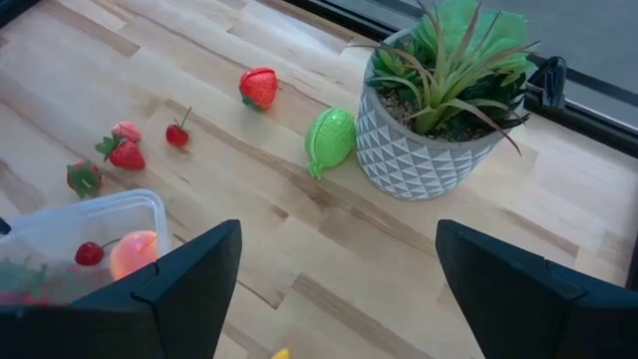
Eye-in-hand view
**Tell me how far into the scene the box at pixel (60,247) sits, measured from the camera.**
32.5 cm.

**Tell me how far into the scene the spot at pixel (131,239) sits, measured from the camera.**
30.0 cm.

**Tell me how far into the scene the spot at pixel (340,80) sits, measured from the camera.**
43.3 cm.

